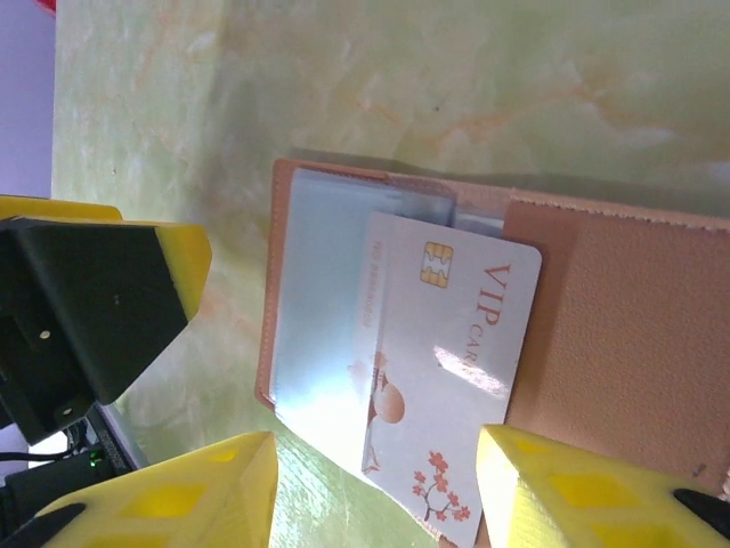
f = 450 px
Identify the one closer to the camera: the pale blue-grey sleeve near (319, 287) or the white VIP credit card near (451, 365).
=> Measured from the camera, the closer of the pale blue-grey sleeve near (319, 287) and the white VIP credit card near (451, 365) is the white VIP credit card.
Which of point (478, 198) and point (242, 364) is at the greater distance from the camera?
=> When point (478, 198) and point (242, 364) are compared by camera distance, the farther is point (242, 364).
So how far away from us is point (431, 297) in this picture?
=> Point (431, 297) sits 0.131 metres from the camera.
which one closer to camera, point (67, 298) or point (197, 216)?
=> Checking point (67, 298) against point (197, 216), the one with less depth is point (67, 298).
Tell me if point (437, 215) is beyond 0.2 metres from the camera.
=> No.
